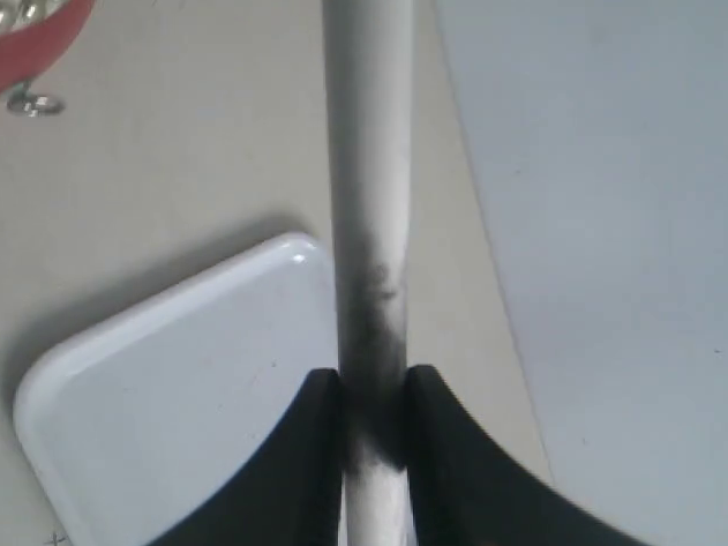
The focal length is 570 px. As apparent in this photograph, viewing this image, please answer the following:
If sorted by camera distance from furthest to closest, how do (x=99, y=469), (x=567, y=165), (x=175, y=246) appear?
(x=567, y=165) > (x=175, y=246) > (x=99, y=469)

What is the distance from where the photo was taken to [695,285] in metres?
0.391

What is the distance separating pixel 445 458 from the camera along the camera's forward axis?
3.24 inches

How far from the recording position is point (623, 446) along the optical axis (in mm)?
487

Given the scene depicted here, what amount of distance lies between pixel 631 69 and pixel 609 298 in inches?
6.66

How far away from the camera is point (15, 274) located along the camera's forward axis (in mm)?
269

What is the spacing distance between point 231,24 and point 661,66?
0.268m

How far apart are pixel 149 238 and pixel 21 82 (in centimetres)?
10.5

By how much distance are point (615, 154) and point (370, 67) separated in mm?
364

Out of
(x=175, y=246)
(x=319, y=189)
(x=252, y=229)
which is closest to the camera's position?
(x=175, y=246)

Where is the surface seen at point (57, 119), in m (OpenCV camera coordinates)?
(-0.152, -0.076, 0.282)

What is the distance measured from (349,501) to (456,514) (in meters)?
0.054

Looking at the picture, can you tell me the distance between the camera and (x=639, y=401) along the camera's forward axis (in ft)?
1.505

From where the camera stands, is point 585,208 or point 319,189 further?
point 585,208

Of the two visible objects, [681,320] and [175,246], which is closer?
[175,246]

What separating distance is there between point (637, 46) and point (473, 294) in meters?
0.225

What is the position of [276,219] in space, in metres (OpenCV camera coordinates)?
(-0.056, -0.034, 0.363)

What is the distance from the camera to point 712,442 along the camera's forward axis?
42.7cm

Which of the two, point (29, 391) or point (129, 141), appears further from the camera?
point (129, 141)

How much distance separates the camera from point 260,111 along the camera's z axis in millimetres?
358

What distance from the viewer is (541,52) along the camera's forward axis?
40.7 cm

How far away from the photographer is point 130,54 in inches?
12.04

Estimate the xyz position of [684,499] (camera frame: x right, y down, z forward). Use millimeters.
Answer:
(255, 180, 464)
